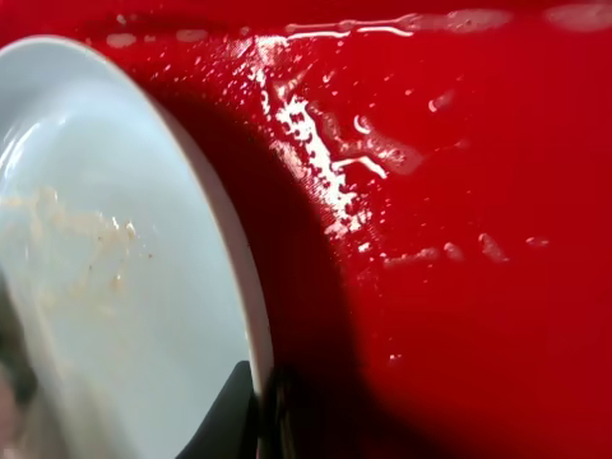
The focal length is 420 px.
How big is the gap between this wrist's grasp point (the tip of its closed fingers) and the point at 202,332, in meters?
0.025

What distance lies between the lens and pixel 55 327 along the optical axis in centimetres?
14.1

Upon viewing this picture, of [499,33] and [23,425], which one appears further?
[23,425]

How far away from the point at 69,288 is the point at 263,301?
0.083 m

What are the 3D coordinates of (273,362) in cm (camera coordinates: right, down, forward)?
(-0.7, 2.9, 9.1)

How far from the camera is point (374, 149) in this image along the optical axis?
0.088m

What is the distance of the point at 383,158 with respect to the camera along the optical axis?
0.087m

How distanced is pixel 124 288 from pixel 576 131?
4.68 inches

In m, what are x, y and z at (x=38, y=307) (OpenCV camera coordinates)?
(-0.100, 0.029, 0.145)

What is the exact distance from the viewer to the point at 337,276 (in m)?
0.092

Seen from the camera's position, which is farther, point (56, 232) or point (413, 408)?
point (56, 232)

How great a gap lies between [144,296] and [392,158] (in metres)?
0.082

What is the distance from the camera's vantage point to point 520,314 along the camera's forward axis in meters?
0.075

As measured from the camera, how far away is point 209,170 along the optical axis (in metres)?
0.103

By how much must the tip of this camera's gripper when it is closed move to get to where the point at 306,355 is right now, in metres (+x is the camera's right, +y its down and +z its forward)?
(0.010, -0.005, 0.002)

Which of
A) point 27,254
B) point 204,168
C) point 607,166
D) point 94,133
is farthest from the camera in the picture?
point 27,254

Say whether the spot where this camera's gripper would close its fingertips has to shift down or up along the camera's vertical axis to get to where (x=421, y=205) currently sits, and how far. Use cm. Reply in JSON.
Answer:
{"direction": "up", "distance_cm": 3.9}

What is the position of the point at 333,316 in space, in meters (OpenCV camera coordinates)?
(0.006, 0.019, 0.093)

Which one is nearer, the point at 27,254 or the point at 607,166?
the point at 607,166

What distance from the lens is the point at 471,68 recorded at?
0.079 metres

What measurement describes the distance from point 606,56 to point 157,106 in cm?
9.5

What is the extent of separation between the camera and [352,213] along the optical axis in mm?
91

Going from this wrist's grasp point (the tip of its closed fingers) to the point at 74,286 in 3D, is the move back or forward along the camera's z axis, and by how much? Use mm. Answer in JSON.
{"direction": "forward", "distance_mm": 41}

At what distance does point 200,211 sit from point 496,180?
6.9 centimetres

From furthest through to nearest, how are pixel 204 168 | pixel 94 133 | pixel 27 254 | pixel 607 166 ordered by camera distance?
pixel 27 254 > pixel 94 133 > pixel 204 168 > pixel 607 166

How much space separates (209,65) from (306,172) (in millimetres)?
43

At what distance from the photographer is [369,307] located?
0.089m
